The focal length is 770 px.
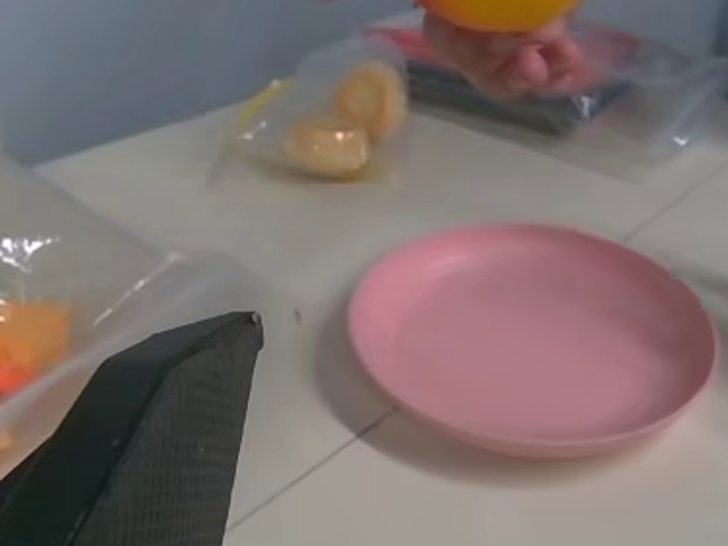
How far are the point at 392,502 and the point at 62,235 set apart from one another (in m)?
0.20

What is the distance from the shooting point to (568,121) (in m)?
0.63

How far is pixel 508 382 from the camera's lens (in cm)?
37.8

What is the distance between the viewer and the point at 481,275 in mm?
458

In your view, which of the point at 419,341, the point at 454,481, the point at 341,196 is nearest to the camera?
the point at 454,481

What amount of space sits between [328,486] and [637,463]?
0.453 ft

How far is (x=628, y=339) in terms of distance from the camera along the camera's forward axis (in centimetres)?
40.2

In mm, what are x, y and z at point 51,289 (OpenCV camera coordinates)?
(-148, 8, 384)

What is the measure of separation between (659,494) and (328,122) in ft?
1.20

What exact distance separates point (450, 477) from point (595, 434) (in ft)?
0.23

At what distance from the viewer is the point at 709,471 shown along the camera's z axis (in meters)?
0.33

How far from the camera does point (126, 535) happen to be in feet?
0.22

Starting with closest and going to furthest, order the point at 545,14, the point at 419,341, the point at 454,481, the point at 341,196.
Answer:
1. the point at 545,14
2. the point at 454,481
3. the point at 419,341
4. the point at 341,196

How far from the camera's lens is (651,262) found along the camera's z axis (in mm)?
432

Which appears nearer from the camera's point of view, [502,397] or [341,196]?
[502,397]

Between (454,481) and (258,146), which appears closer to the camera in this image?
(454,481)

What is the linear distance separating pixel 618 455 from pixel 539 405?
0.147 ft

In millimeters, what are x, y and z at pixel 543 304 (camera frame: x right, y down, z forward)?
(103, 18, 433)

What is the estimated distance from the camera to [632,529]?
304mm

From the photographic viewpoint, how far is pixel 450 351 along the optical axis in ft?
1.31

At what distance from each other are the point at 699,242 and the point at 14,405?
0.41m

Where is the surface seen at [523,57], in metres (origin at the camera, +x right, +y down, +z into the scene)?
(0.056, -0.076, 0.264)

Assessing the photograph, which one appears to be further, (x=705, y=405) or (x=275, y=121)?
(x=275, y=121)
